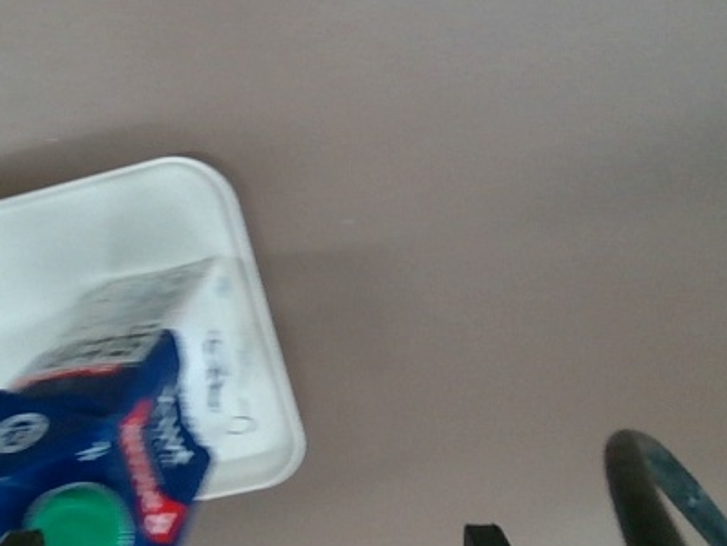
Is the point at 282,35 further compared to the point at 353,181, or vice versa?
the point at 353,181

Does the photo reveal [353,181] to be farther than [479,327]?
No

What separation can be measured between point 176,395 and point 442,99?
21.5cm

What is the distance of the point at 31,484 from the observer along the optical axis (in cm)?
22.5

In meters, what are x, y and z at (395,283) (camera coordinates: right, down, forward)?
(0.018, 0.007, 0.427)

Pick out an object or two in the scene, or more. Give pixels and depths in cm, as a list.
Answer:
- milk (77, 470): 22.8 cm

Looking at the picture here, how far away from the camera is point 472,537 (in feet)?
0.473

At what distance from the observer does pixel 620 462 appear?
13.5 centimetres

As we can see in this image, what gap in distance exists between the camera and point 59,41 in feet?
1.213

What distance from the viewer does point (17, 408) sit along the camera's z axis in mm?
255

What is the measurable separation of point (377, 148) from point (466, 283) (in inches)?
3.85

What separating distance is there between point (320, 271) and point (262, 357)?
0.212 ft

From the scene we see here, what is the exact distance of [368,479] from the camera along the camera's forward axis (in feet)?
1.546

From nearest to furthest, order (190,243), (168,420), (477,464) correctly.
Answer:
(168,420)
(190,243)
(477,464)

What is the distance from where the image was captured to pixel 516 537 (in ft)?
1.613

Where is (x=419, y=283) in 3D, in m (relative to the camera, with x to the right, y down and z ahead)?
(0.032, 0.007, 0.428)

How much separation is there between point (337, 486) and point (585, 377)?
17.5cm

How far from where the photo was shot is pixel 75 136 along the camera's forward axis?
386 mm
